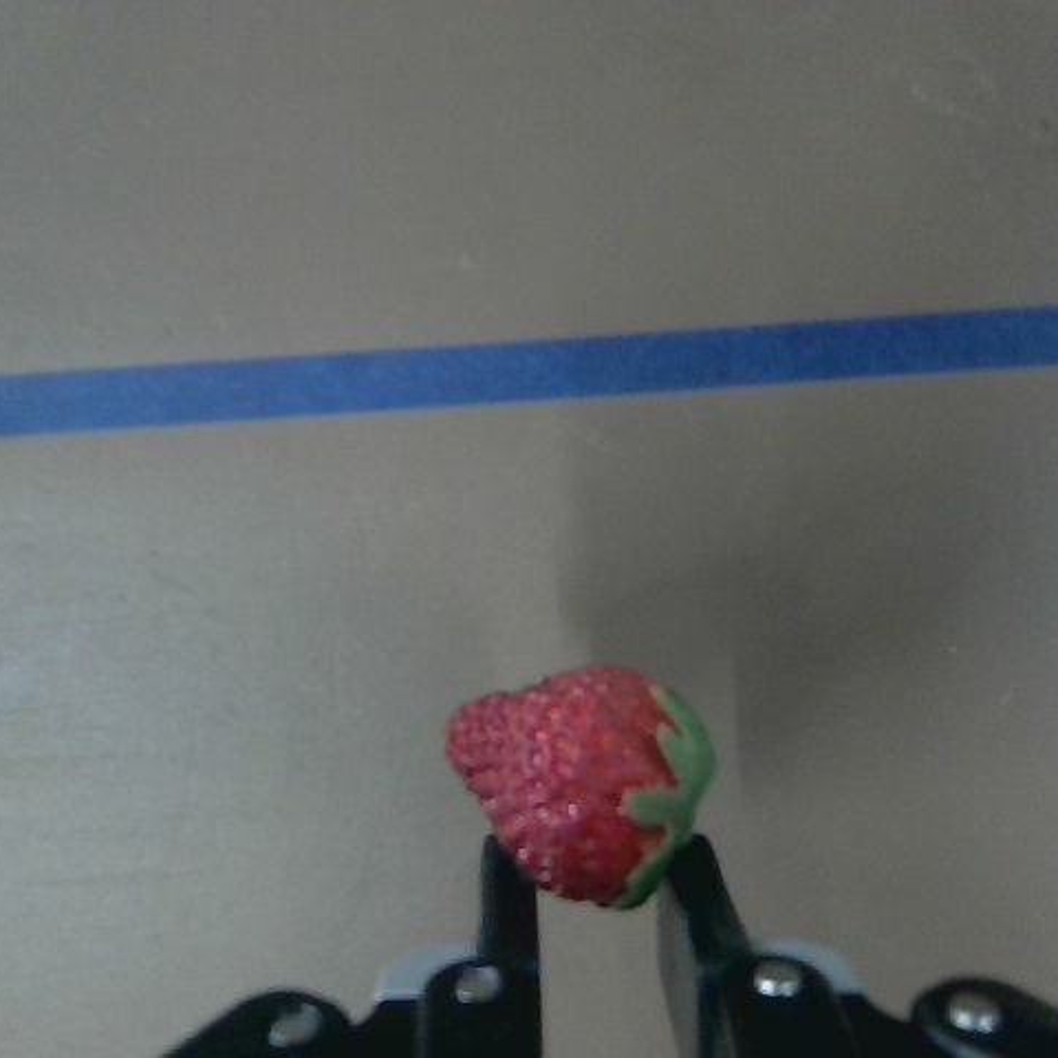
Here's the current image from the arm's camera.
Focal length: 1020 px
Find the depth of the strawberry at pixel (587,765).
13.7cm
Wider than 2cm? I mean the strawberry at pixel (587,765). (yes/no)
yes
